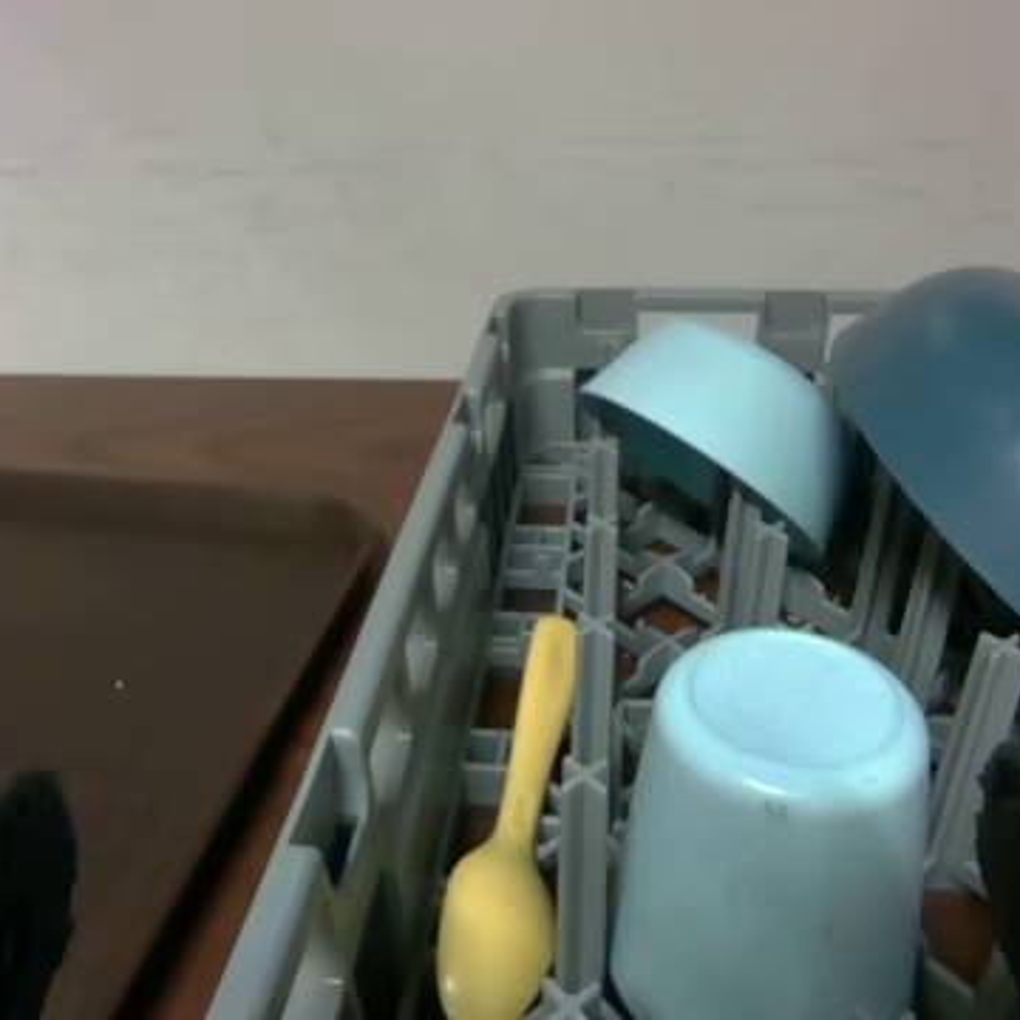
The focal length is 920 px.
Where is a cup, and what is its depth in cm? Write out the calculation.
Position in the image: (772, 882)
Opposite edges: (630, 820), (922, 834)
Span in the image = sqrt((922 - 630)**2 + (834 - 820)**2) = 292 px
True span ~ 6.0 cm
Distance = focal length * true span / span in the image = 920 * 6.0 / 292 = 18.9 cm
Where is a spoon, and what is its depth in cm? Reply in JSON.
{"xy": [494, 961], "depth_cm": 23.4}
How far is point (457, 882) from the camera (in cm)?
24.9
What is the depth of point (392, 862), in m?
0.227
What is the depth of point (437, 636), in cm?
28.4
